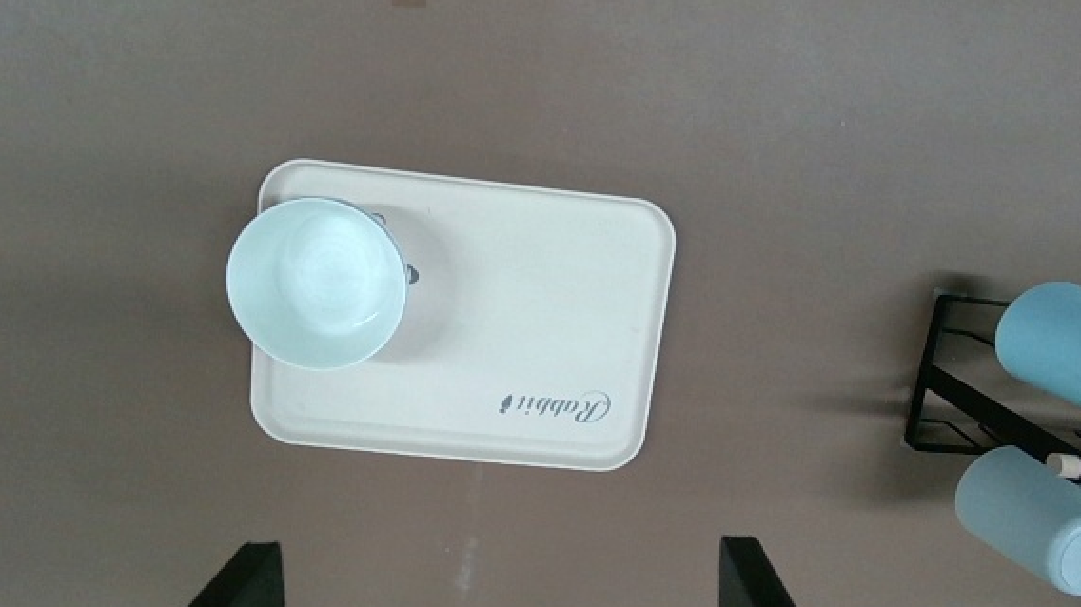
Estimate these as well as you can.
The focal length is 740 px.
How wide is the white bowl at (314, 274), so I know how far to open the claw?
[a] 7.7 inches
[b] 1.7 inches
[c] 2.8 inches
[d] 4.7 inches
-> [d] 4.7 inches
